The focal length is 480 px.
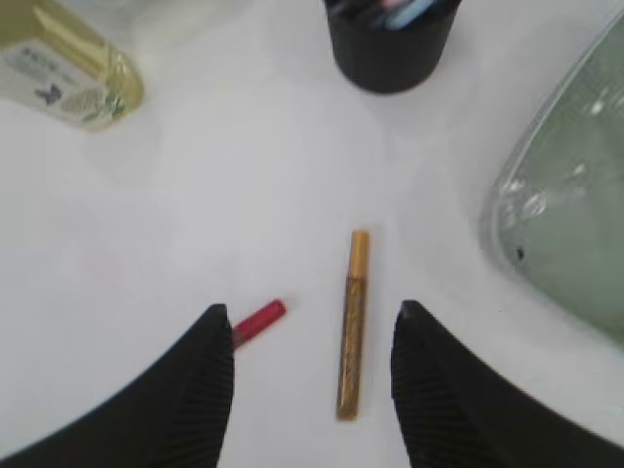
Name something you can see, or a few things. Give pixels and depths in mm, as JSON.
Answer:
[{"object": "gold glue pen", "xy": [351, 325], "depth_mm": 317}, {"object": "red glue pen", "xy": [258, 323], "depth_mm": 328}]

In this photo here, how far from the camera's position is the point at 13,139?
375 millimetres

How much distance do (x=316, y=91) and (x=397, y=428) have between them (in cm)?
24.0

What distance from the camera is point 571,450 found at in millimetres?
61

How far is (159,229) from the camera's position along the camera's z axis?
353 millimetres

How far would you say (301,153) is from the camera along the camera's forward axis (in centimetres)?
34.6

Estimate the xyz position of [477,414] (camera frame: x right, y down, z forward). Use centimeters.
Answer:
(2.4, 3.0, 7.2)

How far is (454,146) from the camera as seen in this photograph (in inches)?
13.13

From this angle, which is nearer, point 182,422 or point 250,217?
point 182,422

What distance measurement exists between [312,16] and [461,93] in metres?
0.12

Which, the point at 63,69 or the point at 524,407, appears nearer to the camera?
the point at 524,407

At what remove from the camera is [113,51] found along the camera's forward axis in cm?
33.0

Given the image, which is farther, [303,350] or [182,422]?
[303,350]

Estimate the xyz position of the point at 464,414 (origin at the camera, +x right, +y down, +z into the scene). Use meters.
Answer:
(0.022, 0.030, 0.072)

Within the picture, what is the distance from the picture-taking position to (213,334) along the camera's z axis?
0.326 ft

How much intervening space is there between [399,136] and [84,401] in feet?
0.97

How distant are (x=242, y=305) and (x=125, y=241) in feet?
0.33

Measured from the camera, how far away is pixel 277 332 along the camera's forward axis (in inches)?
13.22
